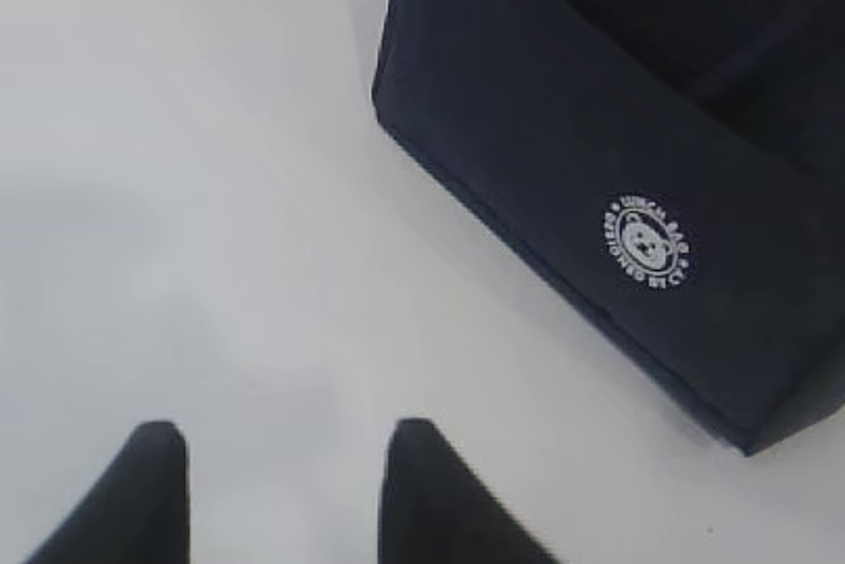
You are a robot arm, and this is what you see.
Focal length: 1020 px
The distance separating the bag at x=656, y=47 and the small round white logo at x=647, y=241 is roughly 0.05 m.
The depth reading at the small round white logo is 0.25 m.
